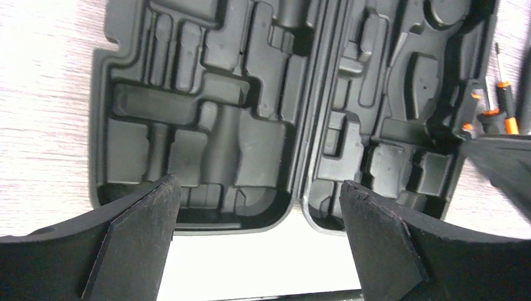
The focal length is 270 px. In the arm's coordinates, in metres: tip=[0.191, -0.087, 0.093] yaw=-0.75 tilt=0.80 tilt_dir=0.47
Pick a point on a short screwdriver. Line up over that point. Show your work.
Short screwdriver: at (504, 90)
Going straight down, the gripper lands at: (233, 164)
Error right in the image ≈ 0.331 m
Error up in the image ≈ 0.069 m
Image right, in the arm's axes = (cos(yaw), sin(yaw)) = (cos(-0.75), sin(-0.75)) = (0.732, -0.682)
Image up, in the arm's axes = (-sin(yaw), cos(yaw)) = (0.682, 0.732)
Move = error right * image right + error up * image up = 0.331 * (0.732, -0.682) + 0.069 * (0.682, 0.732) = (0.289, -0.175) m
Goal = tip + move = (0.191, -0.087) + (0.289, -0.175) = (0.480, -0.262) m
Distance to move = sqrt(0.289^2 + (-0.175)^2) = 0.338 m
Lined up to begin with (within 0.02 m)? 0.338 >= 0.02, so no
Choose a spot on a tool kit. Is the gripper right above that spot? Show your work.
Tool kit: at (272, 98)
Going straight down, the gripper lands at: (233, 164)
Error right in the image ≈ 0.028 m
Error up in the image ≈ 0.051 m
Image right, in the arm's axes = (cos(yaw), sin(yaw)) = (cos(-0.75), sin(-0.75)) = (0.732, -0.682)
Image up, in the arm's axes = (-sin(yaw), cos(yaw)) = (0.682, 0.732)
Move = error right * image right + error up * image up = 0.028 * (0.732, -0.682) + 0.051 * (0.682, 0.732) = (0.055, 0.018) m
Goal = tip + move = (0.191, -0.087) + (0.055, 0.018) = (0.246, -0.069) m
Distance to move = sqrt(0.055^2 + 0.018^2) = 0.058 m
Lined up (within 0.02 m)? 0.058 >= 0.02, so no
